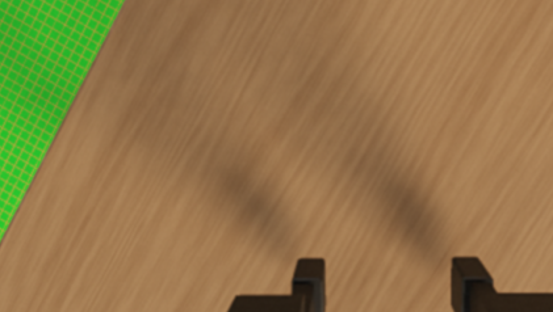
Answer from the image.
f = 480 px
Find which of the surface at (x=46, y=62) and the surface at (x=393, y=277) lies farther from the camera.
surface at (x=46, y=62)
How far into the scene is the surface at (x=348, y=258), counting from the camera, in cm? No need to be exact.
15
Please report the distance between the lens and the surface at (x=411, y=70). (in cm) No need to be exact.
13
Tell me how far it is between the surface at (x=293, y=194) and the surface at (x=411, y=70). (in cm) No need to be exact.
5
